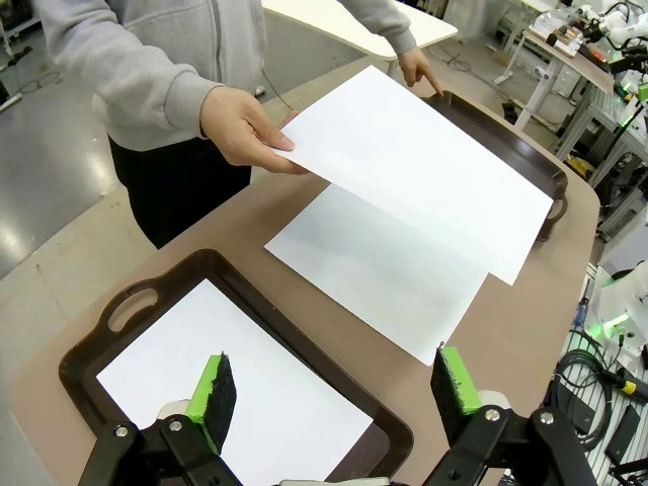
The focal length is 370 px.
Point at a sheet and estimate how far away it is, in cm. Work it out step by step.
Position in the image: (410, 288)
Endpoints: (298, 215), (459, 320)
Apparent span = √((459 - 298)² + (320 - 215)²) = 192 px
Actual span ≈ 30.2 cm
Depth = focal length × actual span / apparent span = 370 × 30.2 / 192 = 58.2 cm
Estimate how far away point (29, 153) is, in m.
1.67
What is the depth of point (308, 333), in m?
0.48
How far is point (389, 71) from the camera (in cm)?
128.0
